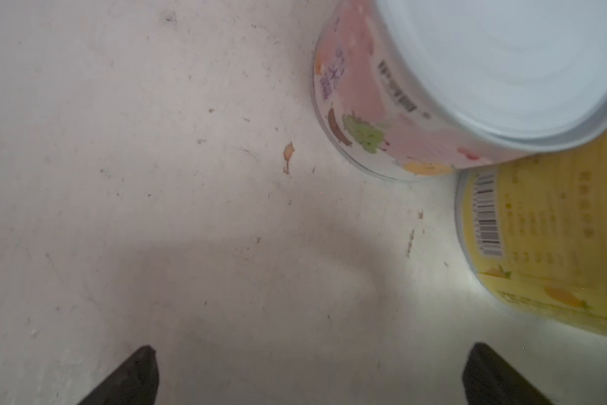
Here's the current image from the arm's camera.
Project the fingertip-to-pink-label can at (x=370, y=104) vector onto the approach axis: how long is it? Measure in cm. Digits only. 2.7
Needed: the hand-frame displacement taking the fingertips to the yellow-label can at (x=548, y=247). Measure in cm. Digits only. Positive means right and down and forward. [7.2, -2.7, 1.7]
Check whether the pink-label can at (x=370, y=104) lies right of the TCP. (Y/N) Y
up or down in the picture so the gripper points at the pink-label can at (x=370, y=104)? up
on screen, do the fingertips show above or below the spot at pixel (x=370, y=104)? below
